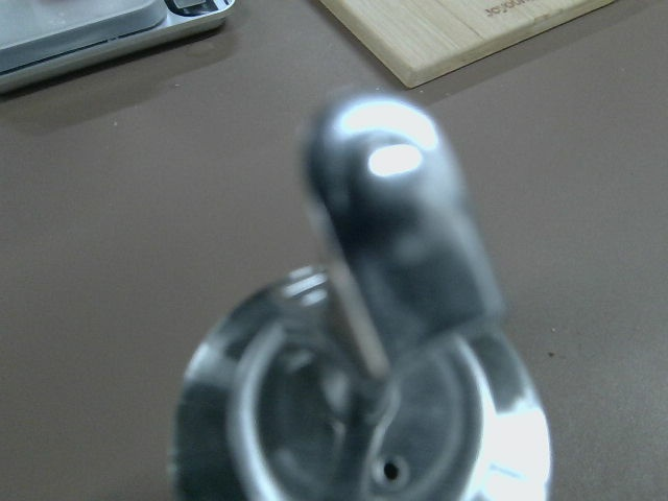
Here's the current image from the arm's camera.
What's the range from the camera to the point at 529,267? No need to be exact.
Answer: Maybe 0.26 m.
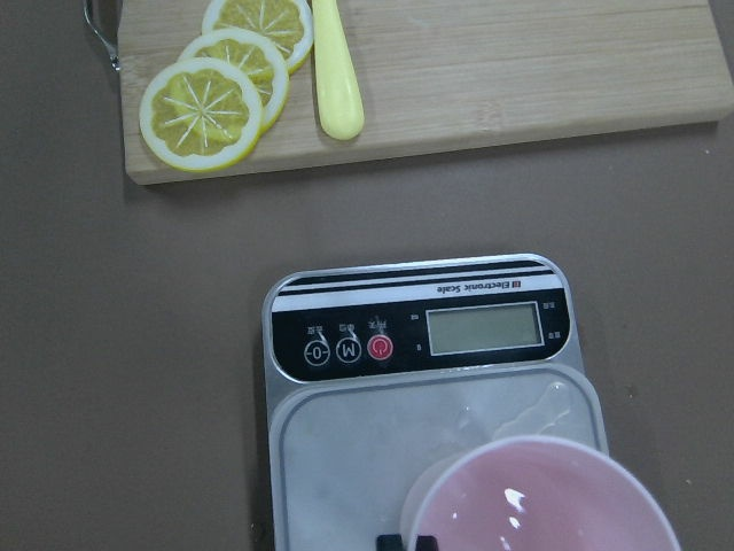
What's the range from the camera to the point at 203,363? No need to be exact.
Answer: Maybe 0.26 m.
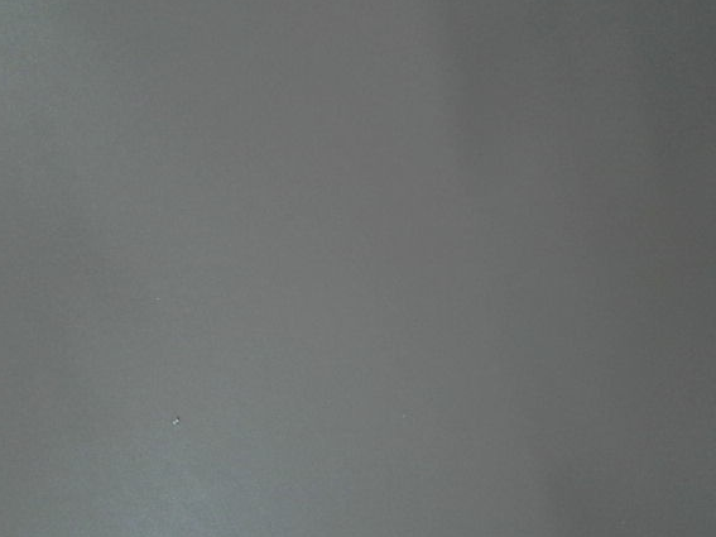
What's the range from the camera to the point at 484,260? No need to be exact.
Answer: Maybe 0.31 m.
